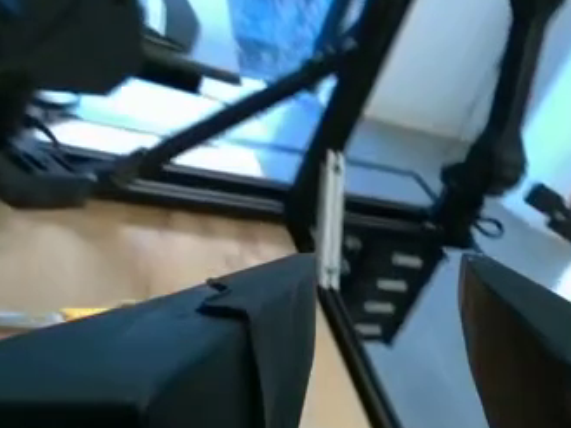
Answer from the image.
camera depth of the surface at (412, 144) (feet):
11.8
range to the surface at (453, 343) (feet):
6.7
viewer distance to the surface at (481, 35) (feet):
11.4
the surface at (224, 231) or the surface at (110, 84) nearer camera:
surface at (110, 84)
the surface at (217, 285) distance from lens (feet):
0.3
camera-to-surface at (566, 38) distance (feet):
10.2
